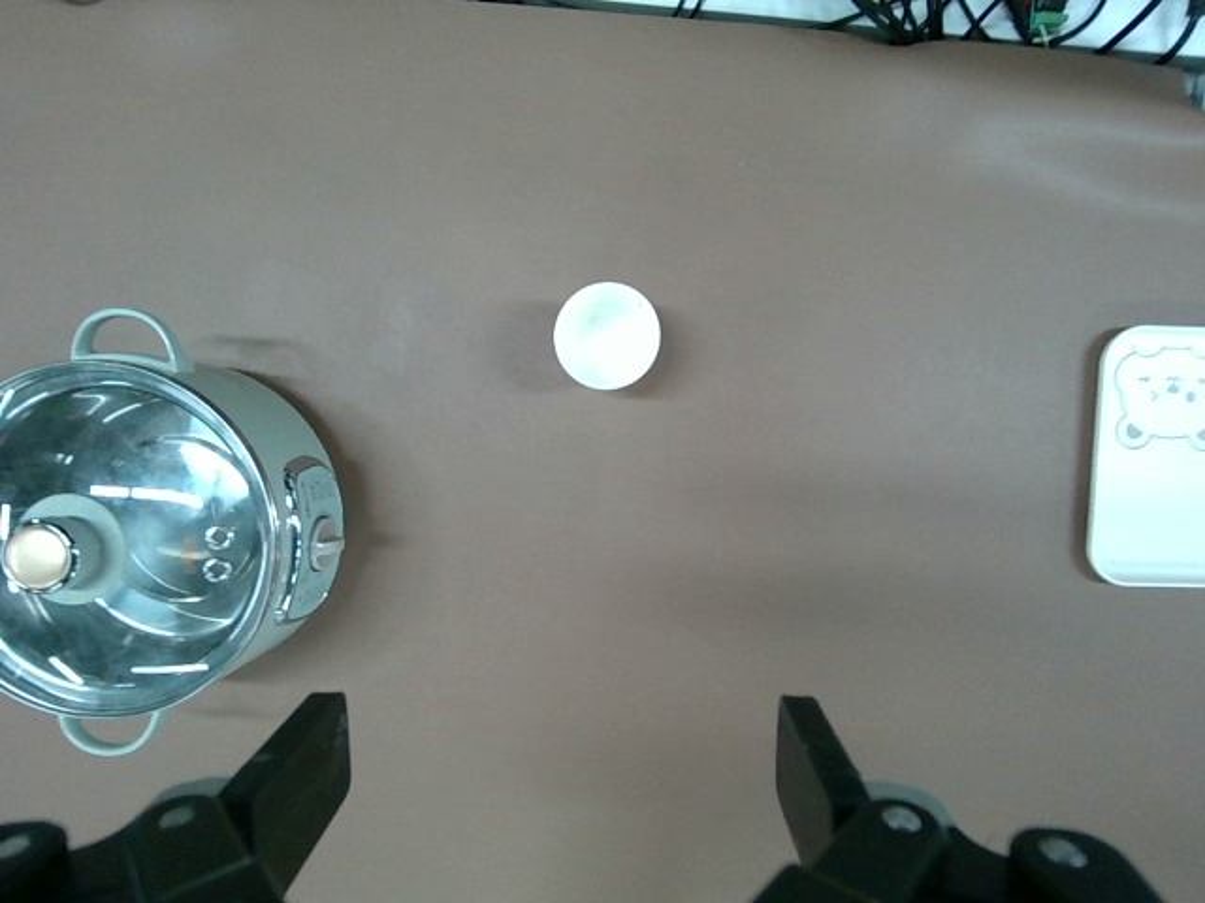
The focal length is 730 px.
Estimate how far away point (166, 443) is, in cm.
55.4
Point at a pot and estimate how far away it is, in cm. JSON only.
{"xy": [174, 503], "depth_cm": 55.1}
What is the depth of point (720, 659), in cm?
62.9
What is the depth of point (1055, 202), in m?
0.609
